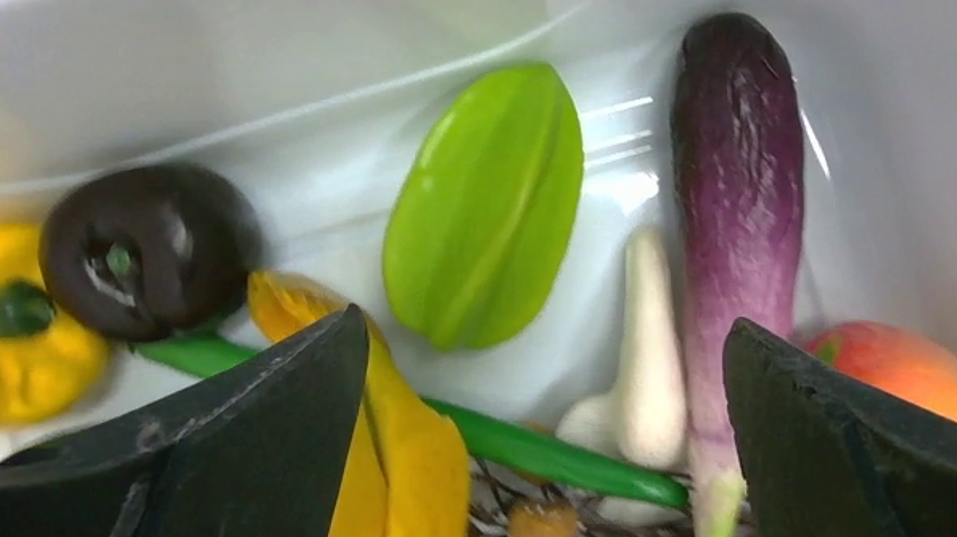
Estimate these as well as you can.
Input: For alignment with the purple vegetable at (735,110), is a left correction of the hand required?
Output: No.
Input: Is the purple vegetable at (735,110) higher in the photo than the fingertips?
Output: Yes.
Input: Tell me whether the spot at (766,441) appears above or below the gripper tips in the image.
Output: Below.
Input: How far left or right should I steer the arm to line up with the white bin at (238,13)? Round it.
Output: Left by 7 cm.
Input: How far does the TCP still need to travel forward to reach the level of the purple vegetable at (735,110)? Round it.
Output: Roughly 9 cm.
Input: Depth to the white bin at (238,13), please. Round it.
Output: Roughly 15 cm.
